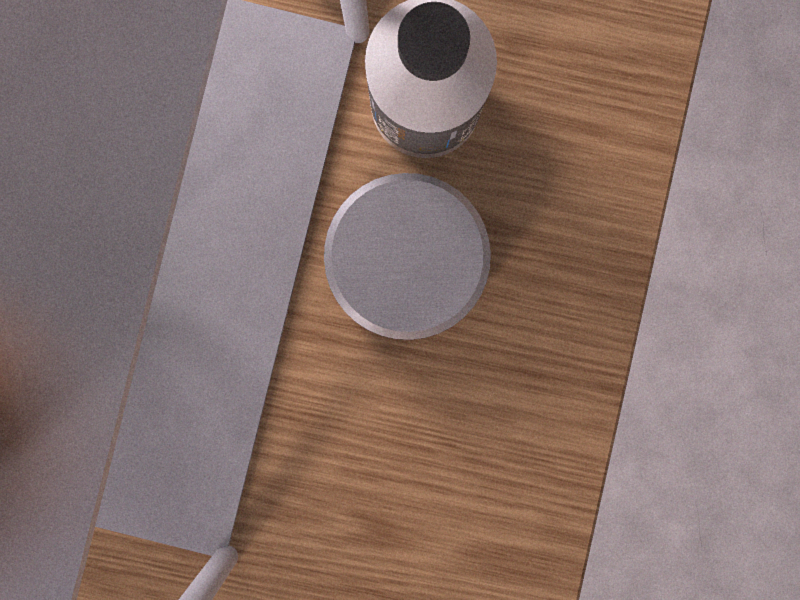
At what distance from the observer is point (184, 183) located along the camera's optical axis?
1.886ft

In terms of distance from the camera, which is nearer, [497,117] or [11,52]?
[11,52]

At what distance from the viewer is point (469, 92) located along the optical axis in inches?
18.64

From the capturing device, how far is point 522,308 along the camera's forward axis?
57.9 centimetres

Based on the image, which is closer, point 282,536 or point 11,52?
point 11,52

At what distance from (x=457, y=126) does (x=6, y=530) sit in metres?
0.30

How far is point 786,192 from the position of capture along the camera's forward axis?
4.616 feet

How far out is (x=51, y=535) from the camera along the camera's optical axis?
0.832 ft

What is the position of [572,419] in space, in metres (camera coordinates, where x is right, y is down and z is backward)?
(0.093, 0.064, -0.579)

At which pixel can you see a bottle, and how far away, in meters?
(429, 75), 0.445 meters

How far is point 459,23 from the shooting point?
44.2 centimetres

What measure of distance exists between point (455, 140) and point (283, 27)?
116 millimetres

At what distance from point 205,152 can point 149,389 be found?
0.426 ft

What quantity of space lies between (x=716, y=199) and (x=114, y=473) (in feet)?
3.39

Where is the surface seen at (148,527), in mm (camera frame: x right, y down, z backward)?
(-134, 121, -573)

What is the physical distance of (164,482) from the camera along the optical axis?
57.3 centimetres

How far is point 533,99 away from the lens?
0.58 meters

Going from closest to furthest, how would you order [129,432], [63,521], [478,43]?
1. [63,521]
2. [478,43]
3. [129,432]
